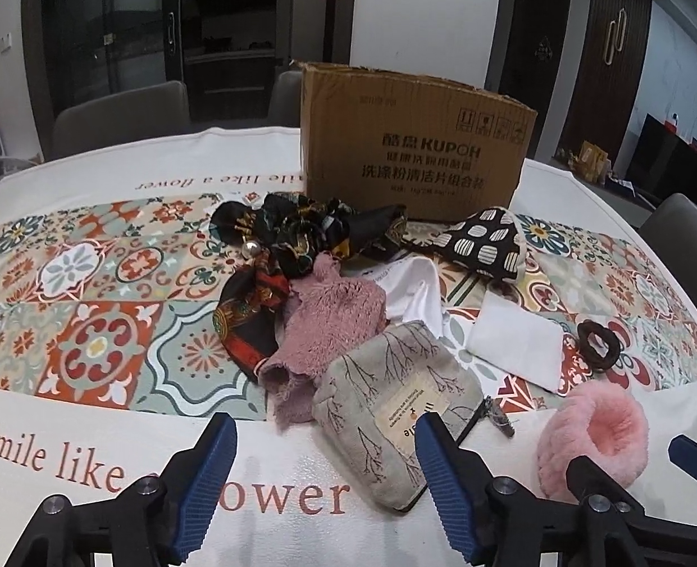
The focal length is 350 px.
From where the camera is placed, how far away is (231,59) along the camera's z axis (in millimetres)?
2604

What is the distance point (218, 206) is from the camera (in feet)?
1.167

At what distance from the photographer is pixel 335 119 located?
28.1 centimetres

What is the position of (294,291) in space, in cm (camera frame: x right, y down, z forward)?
(-3.8, 0.6, 23.9)

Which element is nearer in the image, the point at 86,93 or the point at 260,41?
the point at 86,93

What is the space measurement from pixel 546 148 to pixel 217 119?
9.681 feet

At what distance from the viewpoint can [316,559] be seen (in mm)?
127

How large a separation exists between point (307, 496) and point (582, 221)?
22.25 inches

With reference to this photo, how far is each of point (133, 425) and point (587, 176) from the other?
8.972 feet

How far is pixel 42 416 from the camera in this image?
0.153 m

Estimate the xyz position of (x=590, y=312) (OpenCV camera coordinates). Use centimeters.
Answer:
(25.2, 2.1, 29.5)

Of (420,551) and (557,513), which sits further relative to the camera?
(420,551)

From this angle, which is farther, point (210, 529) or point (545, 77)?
point (545, 77)

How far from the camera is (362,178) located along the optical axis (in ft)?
1.064

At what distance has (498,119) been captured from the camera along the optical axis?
0.962ft

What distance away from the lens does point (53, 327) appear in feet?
0.695

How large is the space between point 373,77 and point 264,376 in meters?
0.252

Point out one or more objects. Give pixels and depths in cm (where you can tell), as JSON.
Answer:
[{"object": "mauve fluffy cloth", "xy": [324, 313], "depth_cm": 20.5}, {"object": "spotted black pouch", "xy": [487, 240], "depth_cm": 29.1}, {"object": "grey fabric pouch", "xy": [386, 398], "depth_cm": 18.1}, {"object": "cardboard box", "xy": [414, 145], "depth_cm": 30.6}, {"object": "pink fluffy ring", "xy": [593, 443]}]
